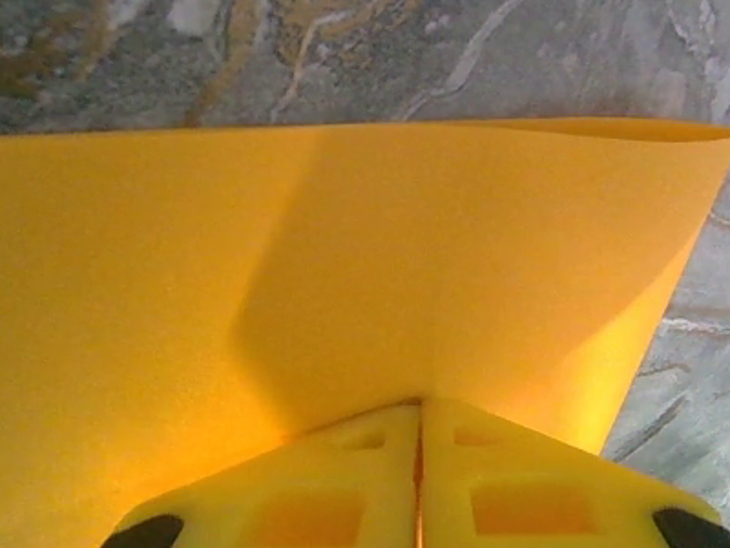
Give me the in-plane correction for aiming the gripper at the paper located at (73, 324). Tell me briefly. 28mm to the left and 35mm up should do it.
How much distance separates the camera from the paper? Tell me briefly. 59mm from the camera.
